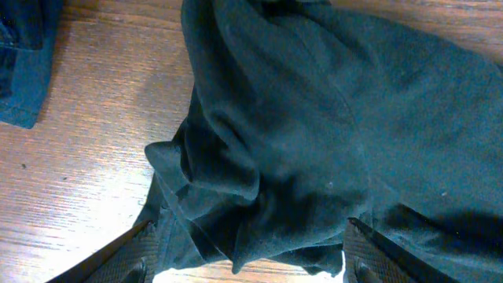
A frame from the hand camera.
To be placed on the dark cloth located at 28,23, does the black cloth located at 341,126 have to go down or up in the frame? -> up
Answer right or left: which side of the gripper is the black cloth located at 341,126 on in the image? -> right
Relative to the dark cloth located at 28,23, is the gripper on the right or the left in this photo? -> right
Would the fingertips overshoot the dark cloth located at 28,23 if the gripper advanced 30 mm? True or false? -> False
